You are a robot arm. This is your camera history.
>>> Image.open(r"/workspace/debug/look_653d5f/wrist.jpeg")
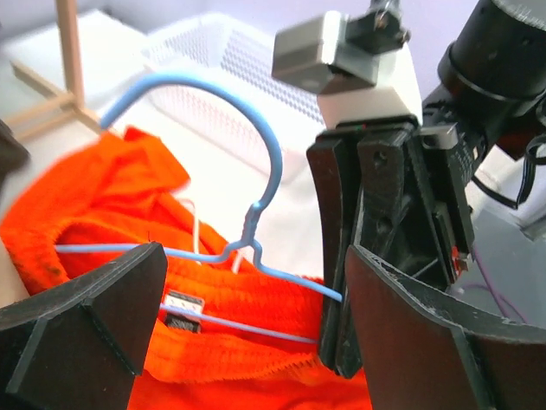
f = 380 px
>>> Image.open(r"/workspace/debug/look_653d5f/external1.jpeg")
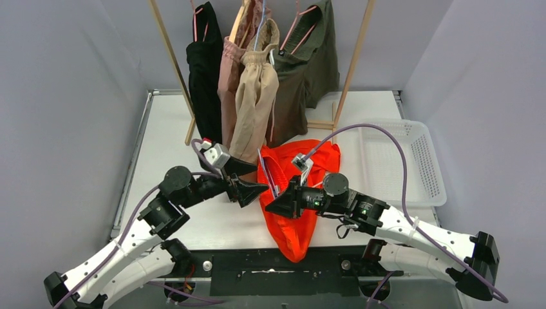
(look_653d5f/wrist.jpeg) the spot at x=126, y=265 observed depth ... 11.2 centimeters.
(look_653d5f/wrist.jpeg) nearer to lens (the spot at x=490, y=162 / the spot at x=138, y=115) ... The spot at x=490, y=162.
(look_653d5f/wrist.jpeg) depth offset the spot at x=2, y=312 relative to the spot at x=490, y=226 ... -65.1 centimeters.
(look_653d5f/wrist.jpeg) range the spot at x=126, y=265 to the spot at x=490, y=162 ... 45.2 centimeters.
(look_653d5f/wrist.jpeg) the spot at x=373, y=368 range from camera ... 10.9 centimeters.
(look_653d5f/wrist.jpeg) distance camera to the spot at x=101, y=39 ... 74.9 centimeters.
